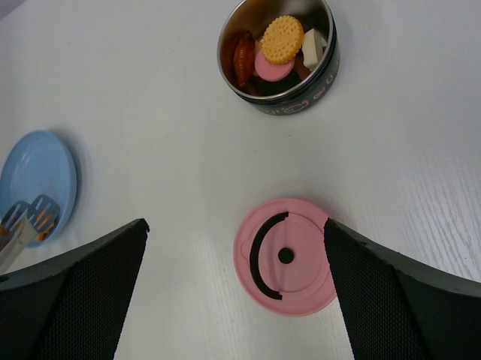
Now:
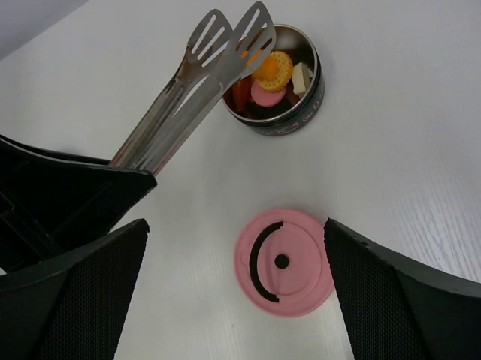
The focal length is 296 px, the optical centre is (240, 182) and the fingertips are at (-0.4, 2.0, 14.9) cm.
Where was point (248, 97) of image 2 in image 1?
[251, 71]
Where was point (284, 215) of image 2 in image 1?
[290, 205]
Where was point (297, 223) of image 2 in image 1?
[305, 214]
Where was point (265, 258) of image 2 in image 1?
[268, 251]
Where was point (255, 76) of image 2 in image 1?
[260, 45]
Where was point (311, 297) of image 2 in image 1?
[318, 295]
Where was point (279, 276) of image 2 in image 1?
[283, 271]
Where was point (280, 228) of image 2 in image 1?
[285, 219]
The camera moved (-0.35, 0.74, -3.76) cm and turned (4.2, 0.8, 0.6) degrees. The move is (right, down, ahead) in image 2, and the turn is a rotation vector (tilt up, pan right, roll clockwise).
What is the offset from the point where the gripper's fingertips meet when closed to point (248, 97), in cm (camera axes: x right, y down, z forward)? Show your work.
In image 1: (251, 71)
Lens distortion: small
With the camera's turn undone = (251, 71) rotated by (-4.2, -0.8, -0.6) degrees = (246, 95)
Shift in x = 246 - 248 = -2 px, too small to triangulate
Estimated depth ≈ 37.7 cm
Right of the camera = (x - centre x) × depth / focal length = (248 - 240) × 37.7 / 296 = 1.0 cm
Down from the camera = (y - centre y) × depth / focal length = (97 - 182) × 37.7 / 296 = -10.8 cm
From the fingertips = (right, down, depth) - fingertips = (1.0, -10.8, 37.7) - (-0.4, 2.0, 14.9) = (1.4, -12.8, 22.8) cm
If I closed now, would that point be between the fingertips? no
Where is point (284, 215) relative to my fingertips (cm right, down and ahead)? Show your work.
In image 1: (290, 205)
Lens distortion: small
With the camera's turn undone = (290, 205) rotated by (-4.2, -0.8, -0.6) degrees = (287, 226)
Shift in y = 226 - 215 = 11 px
Pixels from centre = 226 - 182 = 44 px
Depth = (focal length × move down - pixels from centre × move ahead) / shift = (296 × 0.74 - 44 × (-3.76)) / 11 = (219.04 - (-165.44)) / 11 = 384.48 / 11 = 35.0 cm
Right of the camera = (x - centre x) × depth / focal length = (284 - 240) × 35.0 / 296 = 5.2 cm
Down from the camera = (y - centre y) × depth / focal length = (215 - 182) × 35.0 / 296 = 3.9 cm
From the fingertips = (right, down, depth) - fingertips = (5.2, 3.9, 35.0) - (-0.4, 2.0, 14.9) = (5.6, 1.9, 20.1) cm
If I closed now, would that point be between the fingertips? no
